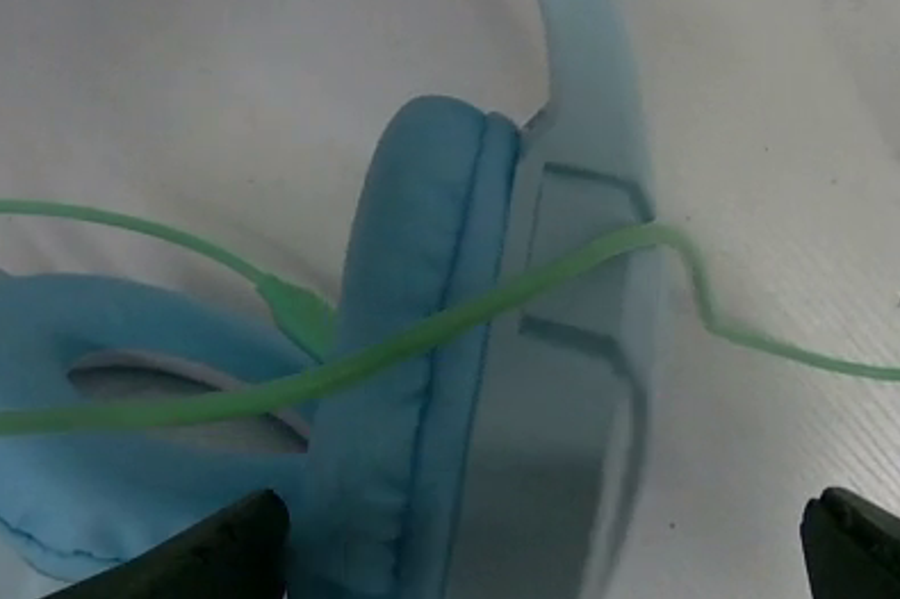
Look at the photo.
Is the light blue headphones seen at (463, 486) less than 0.06 metres away from the gripper tips or not?
Answer:
yes
how far to the blue earcup seen at (388, 454) from the fingertips
Answer:
about 0.035 metres
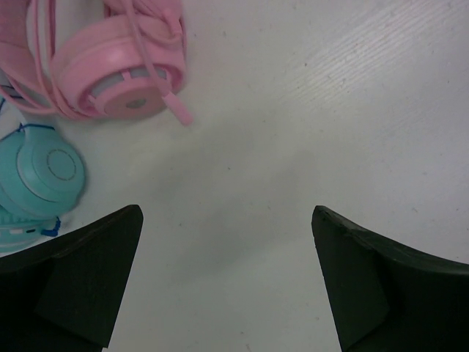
Is the pink corded headphones seen at (121, 67) less than 0.05 metres away from the gripper tips or not?
Answer:
no
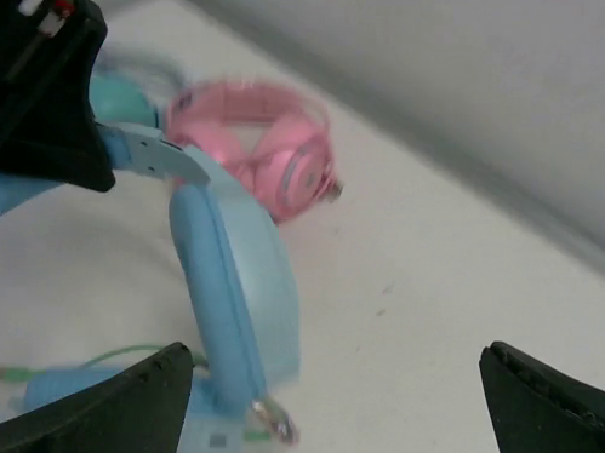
Is the pink corded headphones seen at (286, 171) less than 0.71 metres away from the gripper tips or not?
Answer:
yes
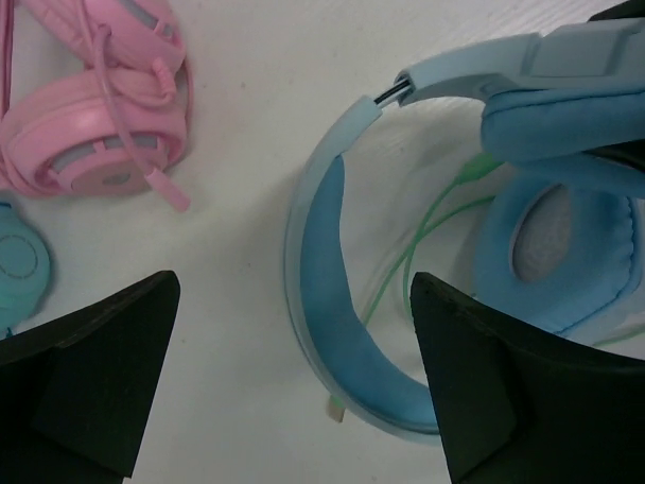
Is the light blue headphones seen at (6, 260) less than 0.1 metres away from the gripper tips or not?
Answer:
no
